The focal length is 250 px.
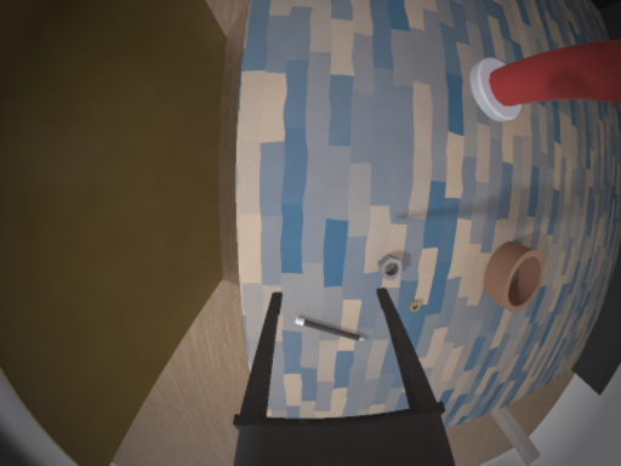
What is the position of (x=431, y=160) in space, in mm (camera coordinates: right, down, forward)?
(142, -85, 263)

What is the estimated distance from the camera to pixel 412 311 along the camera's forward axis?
1.011ft

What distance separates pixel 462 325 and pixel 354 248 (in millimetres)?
229

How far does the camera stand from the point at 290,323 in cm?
30.3

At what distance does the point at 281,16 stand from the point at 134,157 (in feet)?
1.555

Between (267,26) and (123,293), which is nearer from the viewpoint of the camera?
(267,26)

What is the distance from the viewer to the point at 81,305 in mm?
310

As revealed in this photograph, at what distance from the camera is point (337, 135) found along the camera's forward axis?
0.254 meters

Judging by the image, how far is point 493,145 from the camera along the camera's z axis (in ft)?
0.852

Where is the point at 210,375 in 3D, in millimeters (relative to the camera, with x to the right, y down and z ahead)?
(-687, 979, 1434)

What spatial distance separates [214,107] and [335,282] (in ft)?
3.433

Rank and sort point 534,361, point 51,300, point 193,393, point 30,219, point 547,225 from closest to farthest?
point 30,219, point 51,300, point 547,225, point 534,361, point 193,393

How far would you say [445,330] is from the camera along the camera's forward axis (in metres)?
0.321

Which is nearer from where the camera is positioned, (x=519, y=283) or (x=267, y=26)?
(x=267, y=26)

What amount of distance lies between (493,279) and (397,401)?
0.262 meters

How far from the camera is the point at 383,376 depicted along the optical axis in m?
0.335

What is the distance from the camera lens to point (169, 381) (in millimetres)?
1452
